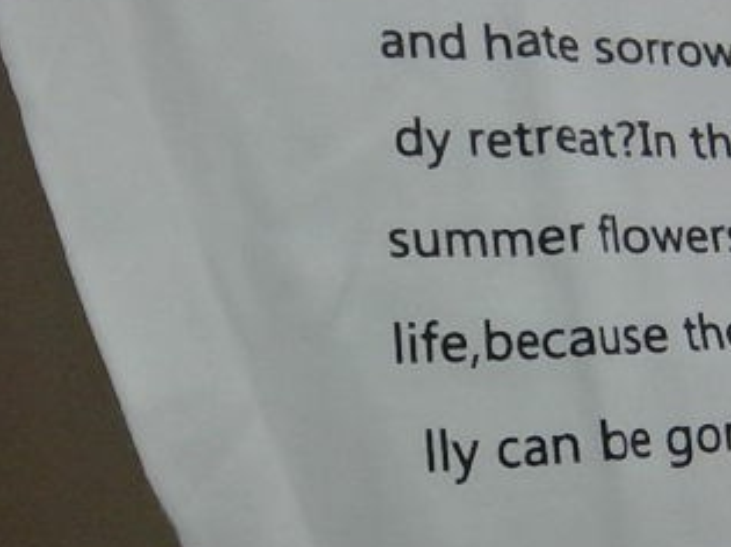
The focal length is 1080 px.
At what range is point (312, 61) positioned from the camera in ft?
0.766

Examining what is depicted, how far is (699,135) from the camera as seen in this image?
10.25 inches

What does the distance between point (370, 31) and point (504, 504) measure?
4.18 inches

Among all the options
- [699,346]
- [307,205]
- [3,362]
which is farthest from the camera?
[699,346]

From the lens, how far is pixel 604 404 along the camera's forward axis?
0.783ft

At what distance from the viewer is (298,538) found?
0.181m

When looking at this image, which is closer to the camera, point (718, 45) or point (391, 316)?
point (391, 316)

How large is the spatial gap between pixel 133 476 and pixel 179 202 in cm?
5.5

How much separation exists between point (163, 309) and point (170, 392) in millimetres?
17

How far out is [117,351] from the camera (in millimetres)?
190

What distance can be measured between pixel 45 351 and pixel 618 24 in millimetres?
152

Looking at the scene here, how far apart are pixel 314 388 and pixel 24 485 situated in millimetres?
60

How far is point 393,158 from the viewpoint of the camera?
235 mm

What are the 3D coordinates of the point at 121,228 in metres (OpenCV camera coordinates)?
(-0.046, -0.009, 0.203)

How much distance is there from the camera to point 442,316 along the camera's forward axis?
0.231m

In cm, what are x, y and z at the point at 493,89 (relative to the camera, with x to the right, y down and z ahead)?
(2.8, -4.1, 24.6)

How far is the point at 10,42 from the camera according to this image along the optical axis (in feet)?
0.681

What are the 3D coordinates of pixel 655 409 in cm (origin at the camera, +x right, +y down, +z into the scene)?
(6.4, 3.0, 24.3)

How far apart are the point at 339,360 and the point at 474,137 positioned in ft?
0.196

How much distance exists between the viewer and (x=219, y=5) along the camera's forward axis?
0.229 m

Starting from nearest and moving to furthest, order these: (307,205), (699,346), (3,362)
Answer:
(3,362), (307,205), (699,346)

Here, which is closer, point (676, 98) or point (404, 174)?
point (404, 174)

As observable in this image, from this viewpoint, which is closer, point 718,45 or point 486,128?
point 486,128
